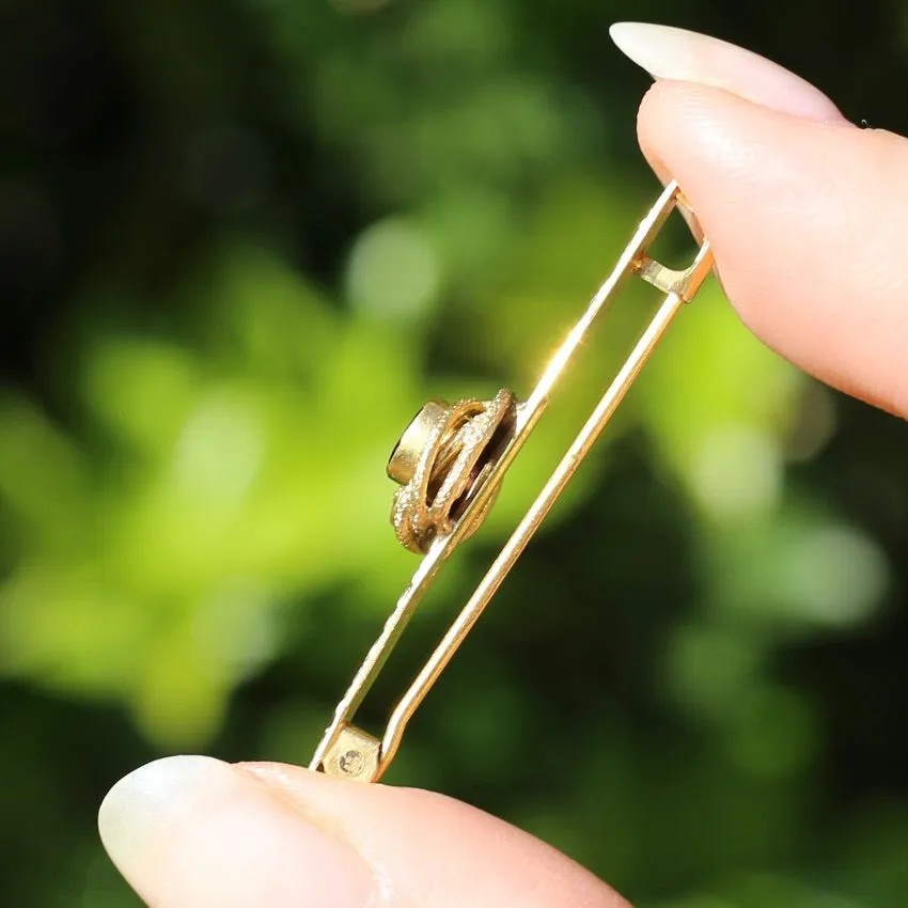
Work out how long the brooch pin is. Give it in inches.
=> 1.7
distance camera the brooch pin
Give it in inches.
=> 4.2
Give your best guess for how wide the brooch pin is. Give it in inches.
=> 0.4
